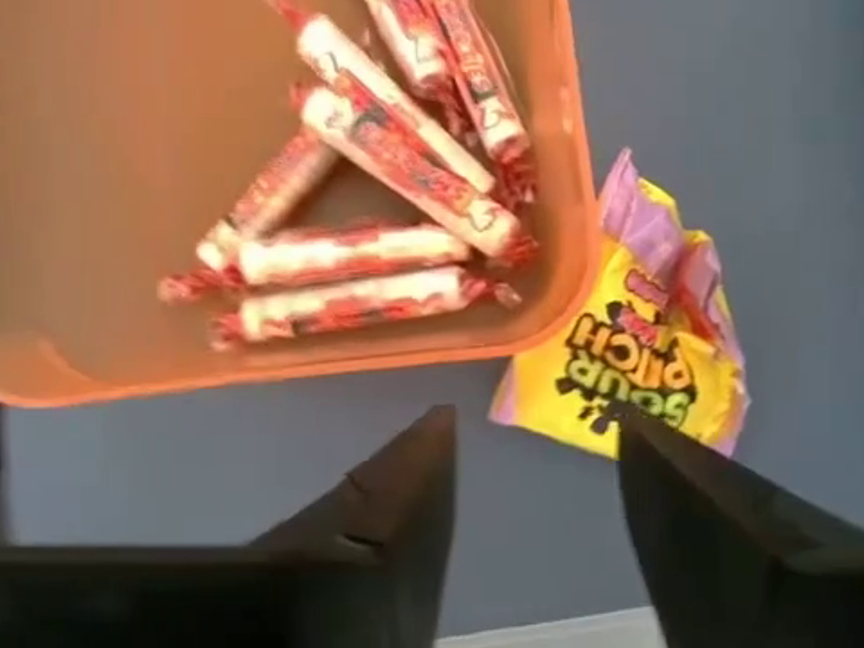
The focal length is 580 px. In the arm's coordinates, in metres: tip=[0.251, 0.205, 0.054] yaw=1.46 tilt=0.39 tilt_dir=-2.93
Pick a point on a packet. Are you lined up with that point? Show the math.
Packet: pixel (647, 351)
Going straight down, the gripper lands at: (551, 399)
Offset right in the picture ≈ 0.024 m
Offset up in the picture ≈ 0.013 m
Picture right, in the arm's axes = (cos(yaw), sin(yaw)) = (cos(1.46), sin(1.46)) = (0.111, 0.994)
Picture up, in the arm's axes = (-sin(yaw), cos(yaw)) = (-0.994, 0.111)
Move = offset right · picture right + offset up · picture up = 0.024 · (0.111, 0.994) + 0.013 · (-0.994, 0.111) = (-0.010, 0.025) m
New position = tip + move = (0.251, 0.205) + (-0.010, 0.025) = (0.241, 0.230) m
Length of the move = √((-0.010)² + 0.025²) = 0.027 m
Lined up (within 0.02 m)? 0.027 ≥ 0.02, so no
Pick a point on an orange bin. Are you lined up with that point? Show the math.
Orange bin: pixel (107, 117)
Going straight down, the gripper lands at: (551, 399)
Offset right in the picture ≈ -0.119 m
Offset up in the picture ≈ 0.075 m
Picture right, in the arm's axes = (cos(yaw), sin(yaw)) = (cos(1.46), sin(1.46)) = (0.111, 0.994)
Picture up, in the arm's axes = (-sin(yaw), cos(yaw)) = (-0.994, 0.111)
Move = offset right · picture right + offset up · picture up = -0.119 · (0.111, 0.994) + 0.075 · (-0.994, 0.111) = (-0.088, -0.110) m
New position = tip + move = (0.251, 0.205) + (-0.088, -0.110) = (0.163, 0.095) m
Length of the move = √((-0.088)² + (-0.110)²) = 0.141 m
Lined up (within 0.02 m)? 0.141 ≥ 0.02, so no
